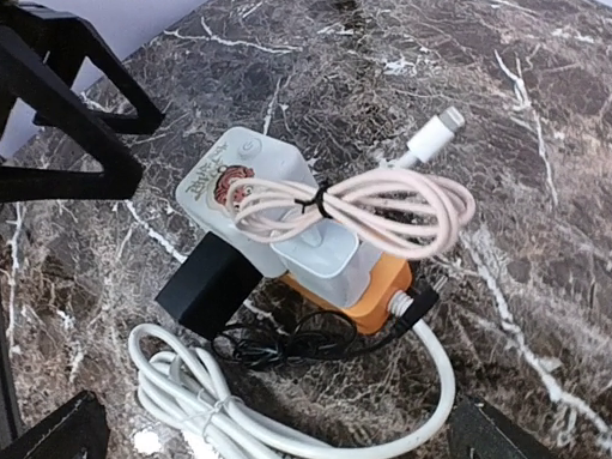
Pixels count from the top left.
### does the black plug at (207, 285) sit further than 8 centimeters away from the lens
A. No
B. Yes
B. Yes

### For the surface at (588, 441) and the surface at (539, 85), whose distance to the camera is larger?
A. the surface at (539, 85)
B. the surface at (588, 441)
A. the surface at (539, 85)

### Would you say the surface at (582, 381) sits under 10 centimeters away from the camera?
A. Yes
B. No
B. No

